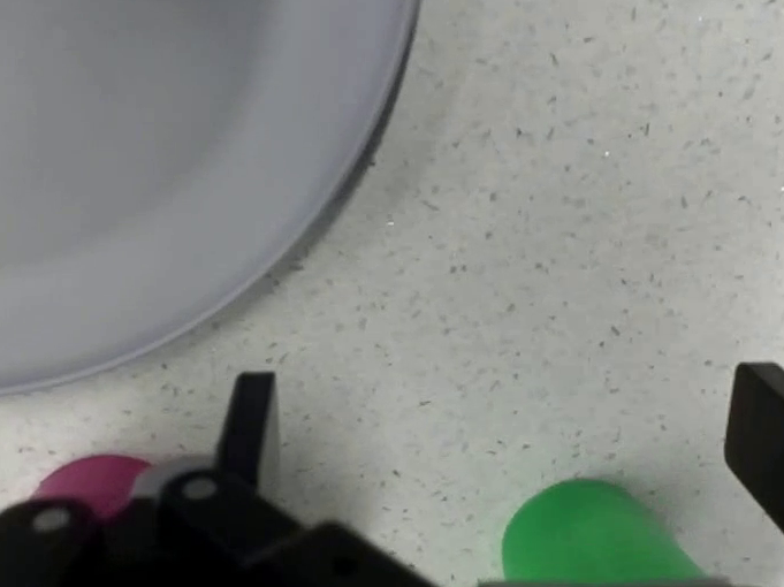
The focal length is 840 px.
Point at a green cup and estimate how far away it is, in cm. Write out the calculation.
Position in the image: (586, 535)
Edges: (506, 530), (671, 536)
Span in pixels = √((671 - 506)² + (536 - 530)²) = 165 px
Physical span ≈ 5.7 cm
Distance from the camera = focal length · physical span / span in pixels = 840 · 5.7 / 165 = 29.0 cm
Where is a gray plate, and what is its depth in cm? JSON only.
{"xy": [4, 190], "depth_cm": 23.7}
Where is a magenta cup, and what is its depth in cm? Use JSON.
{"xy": [96, 481], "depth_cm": 26.6}
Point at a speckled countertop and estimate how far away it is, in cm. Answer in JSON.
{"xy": [535, 280], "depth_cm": 27.6}
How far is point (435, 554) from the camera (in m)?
0.32
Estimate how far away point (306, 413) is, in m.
0.29
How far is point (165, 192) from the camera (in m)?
0.24
